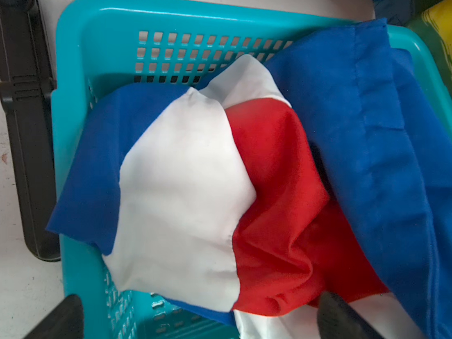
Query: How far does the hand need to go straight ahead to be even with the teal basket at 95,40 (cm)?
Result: Around 12.9 centimetres to go.
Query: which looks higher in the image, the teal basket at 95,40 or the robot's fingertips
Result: The teal basket at 95,40 is higher in the image.
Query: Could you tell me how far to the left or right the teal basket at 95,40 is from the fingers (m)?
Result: Estimate: 0.069 metres left.
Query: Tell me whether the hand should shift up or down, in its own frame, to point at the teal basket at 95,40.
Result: It's up.
